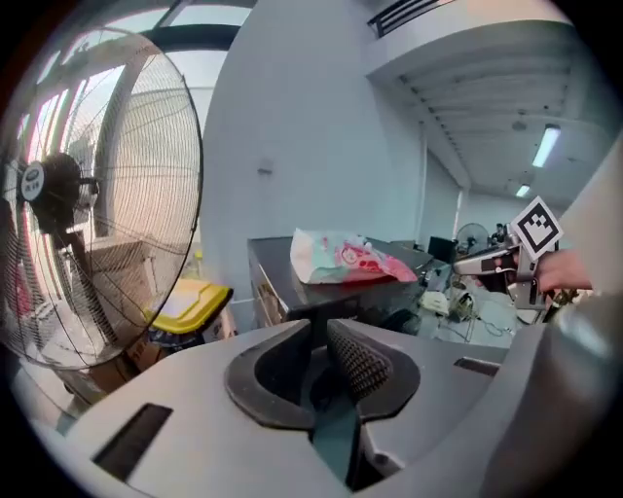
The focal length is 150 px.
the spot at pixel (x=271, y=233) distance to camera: 88.6 cm
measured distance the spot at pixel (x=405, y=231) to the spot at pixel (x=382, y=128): 122.6 cm
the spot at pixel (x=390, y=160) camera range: 127.7 cm
